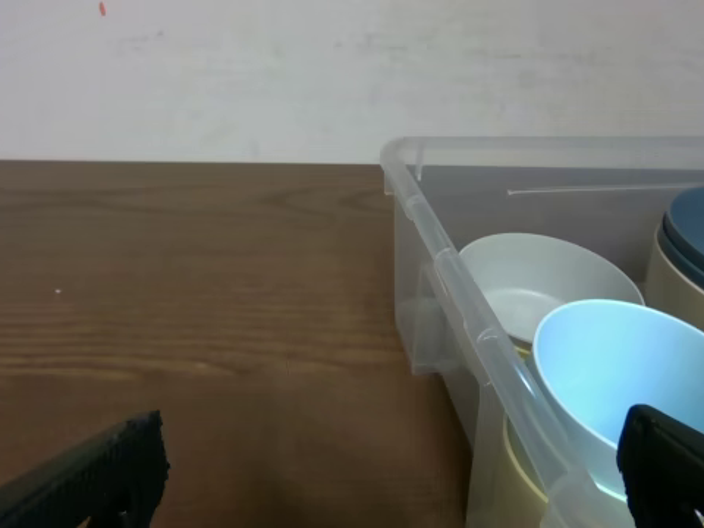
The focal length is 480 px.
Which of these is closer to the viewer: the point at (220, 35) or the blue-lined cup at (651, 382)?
The blue-lined cup at (651, 382).
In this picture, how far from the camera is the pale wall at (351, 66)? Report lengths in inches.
21.6 in.
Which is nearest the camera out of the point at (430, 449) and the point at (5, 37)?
The point at (430, 449).
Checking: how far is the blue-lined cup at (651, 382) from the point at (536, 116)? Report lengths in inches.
19.0 in.
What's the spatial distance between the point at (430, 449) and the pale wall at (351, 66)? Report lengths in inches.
17.1 in.
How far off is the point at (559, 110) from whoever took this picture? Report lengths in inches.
22.9 in.
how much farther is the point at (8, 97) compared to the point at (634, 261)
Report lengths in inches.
6.6 in.
